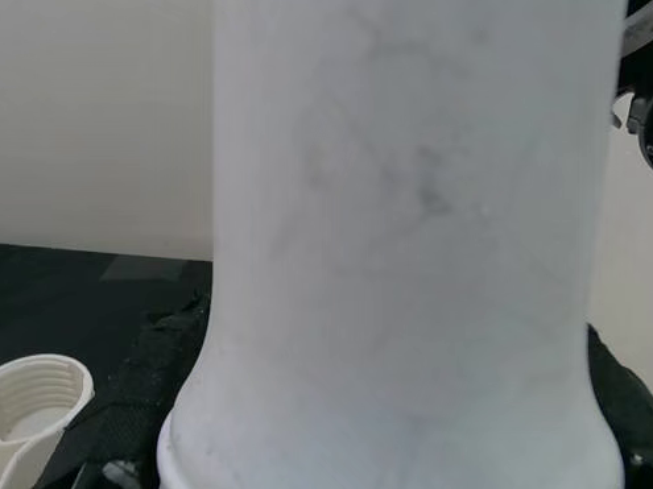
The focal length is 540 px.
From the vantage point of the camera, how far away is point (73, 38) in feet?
1.318

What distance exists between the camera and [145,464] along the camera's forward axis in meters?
0.060

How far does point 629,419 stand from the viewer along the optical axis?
0.069 m

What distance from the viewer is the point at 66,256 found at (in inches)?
17.08

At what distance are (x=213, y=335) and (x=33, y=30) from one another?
0.425m

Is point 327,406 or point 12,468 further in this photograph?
point 12,468

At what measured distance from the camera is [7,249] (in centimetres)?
43.6

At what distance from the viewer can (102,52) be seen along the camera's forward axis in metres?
0.406

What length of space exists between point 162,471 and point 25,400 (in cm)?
24.9

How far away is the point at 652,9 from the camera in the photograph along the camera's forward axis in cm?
20.1

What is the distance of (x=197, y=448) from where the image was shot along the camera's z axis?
0.059 m

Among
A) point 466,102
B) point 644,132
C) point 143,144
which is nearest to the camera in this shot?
point 466,102

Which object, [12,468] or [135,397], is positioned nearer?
[135,397]

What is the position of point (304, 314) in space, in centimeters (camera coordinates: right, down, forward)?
(-0.2, 0.8, 6.1)

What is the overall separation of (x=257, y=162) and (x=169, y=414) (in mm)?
33

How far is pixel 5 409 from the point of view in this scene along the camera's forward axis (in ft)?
0.846

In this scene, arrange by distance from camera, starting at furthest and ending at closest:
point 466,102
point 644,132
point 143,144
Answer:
point 143,144, point 644,132, point 466,102

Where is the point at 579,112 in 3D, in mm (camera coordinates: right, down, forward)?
(29, -15, 63)

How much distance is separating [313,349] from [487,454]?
2.3 centimetres

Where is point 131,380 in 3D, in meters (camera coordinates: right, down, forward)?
(-0.026, 0.018, 0.072)

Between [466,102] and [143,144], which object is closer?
[466,102]

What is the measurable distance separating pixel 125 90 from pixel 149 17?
0.057 m

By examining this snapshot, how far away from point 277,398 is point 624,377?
0.049 metres
